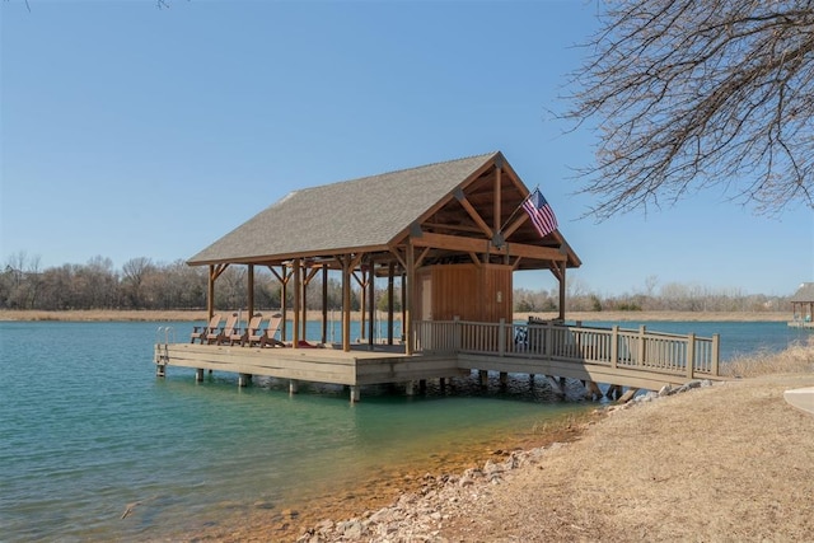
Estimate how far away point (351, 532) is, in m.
6.902
